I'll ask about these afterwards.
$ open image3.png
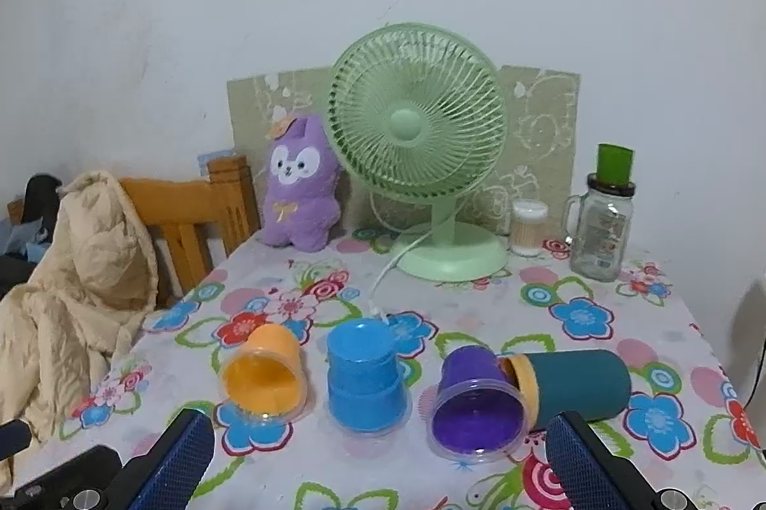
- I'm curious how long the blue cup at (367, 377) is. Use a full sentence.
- Based on the photo, the length of the blue cup at (367, 377) is estimated at 9.4 cm.
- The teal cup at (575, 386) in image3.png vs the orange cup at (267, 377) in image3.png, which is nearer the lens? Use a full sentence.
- Of the teal cup at (575, 386) in image3.png and the orange cup at (267, 377) in image3.png, the one in front from the camera's view is the teal cup.
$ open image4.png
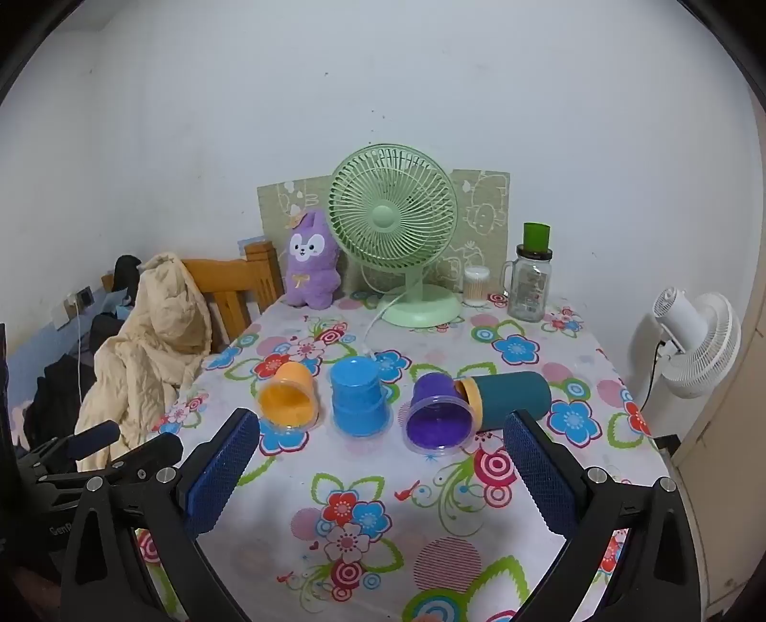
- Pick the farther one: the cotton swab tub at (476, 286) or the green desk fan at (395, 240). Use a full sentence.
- Of the pair the cotton swab tub at (476, 286) and the green desk fan at (395, 240), the one farther out is the cotton swab tub.
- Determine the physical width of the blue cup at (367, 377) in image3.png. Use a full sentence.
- Edge to edge, the blue cup at (367, 377) in image3.png spans 6.2 cm.
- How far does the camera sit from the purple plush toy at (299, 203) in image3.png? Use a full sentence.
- The purple plush toy at (299, 203) in image3.png lies at roughly 59.7 cm from the camera.
